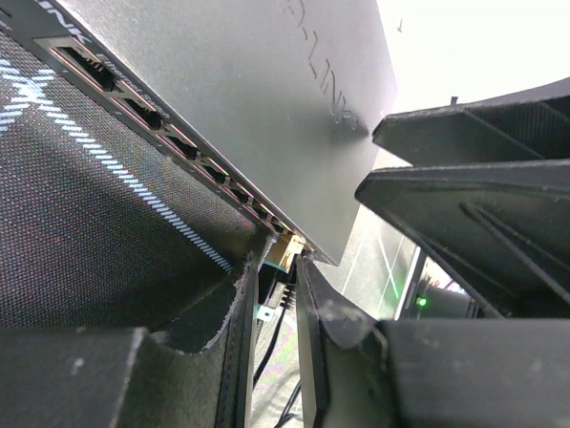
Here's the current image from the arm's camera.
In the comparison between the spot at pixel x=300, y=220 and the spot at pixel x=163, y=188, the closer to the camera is the spot at pixel x=163, y=188.
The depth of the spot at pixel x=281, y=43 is 4.0 inches.
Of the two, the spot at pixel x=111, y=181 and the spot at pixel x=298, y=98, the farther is the spot at pixel x=298, y=98.
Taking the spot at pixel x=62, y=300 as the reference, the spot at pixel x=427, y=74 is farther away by 9.9 inches.
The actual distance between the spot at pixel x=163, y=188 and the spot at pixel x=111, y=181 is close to 0.7 inches.
